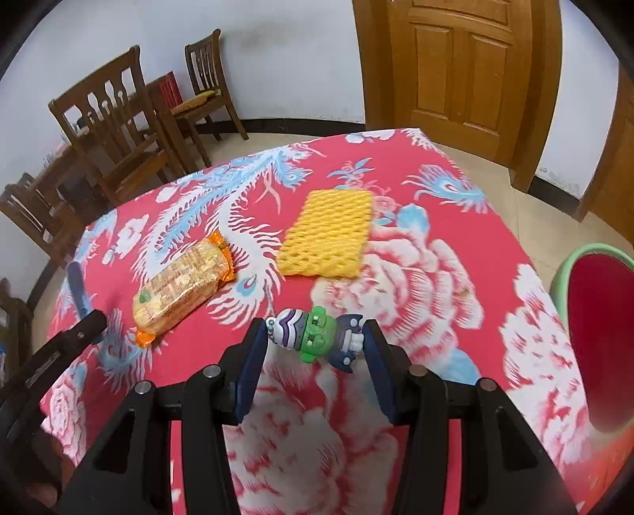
Guess how far the worktop at <416, 277> is from the lens. Roughly is fine. Answer: 0.16 m
How much greater is the camera distance to the spot at pixel <190, 160> than to the spot at pixel <356, 429>? Roughly is fine. Answer: 1.06 m
Which one's nearer, the spot at pixel <163, 193> or the spot at pixel <280, 326>? Answer: the spot at pixel <280, 326>
I'd like the distance from the camera to the spot at pixel <251, 359>. Roughly is fine. Answer: 0.08 m
Relative to the camera, is the spot at pixel <279, 444> nearer than the spot at pixel <116, 177>? Yes or no? Answer: yes
How much distance lies between the worktop at <416, 277> and the spot at pixel <280, 326>, point to point? Roughly is fine. Answer: 0.10 m
Work out how far the spot at pixel <251, 359> is from the spot at pixel <116, 177>. Roughly is fine. Answer: 1.13 m
